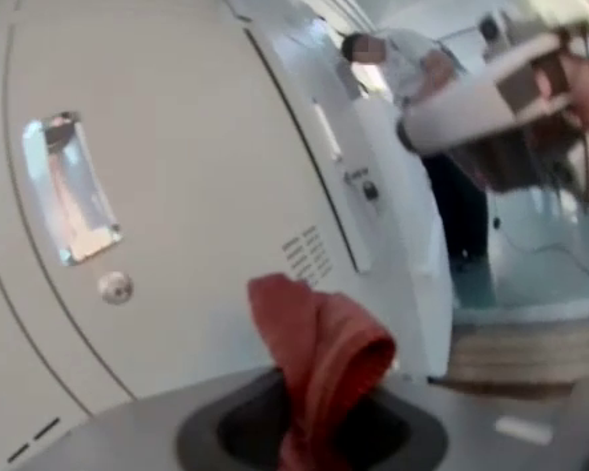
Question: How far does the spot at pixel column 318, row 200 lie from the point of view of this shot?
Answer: Maybe 0.266m.

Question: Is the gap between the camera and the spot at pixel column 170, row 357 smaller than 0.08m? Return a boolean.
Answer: false

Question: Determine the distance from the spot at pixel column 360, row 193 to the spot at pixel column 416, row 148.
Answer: The distance is about 0.233m.

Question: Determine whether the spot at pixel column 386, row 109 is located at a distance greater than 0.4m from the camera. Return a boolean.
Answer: true

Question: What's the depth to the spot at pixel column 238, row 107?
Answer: Approximately 0.201m.

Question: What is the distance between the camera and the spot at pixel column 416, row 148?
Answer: Maybe 0.098m.

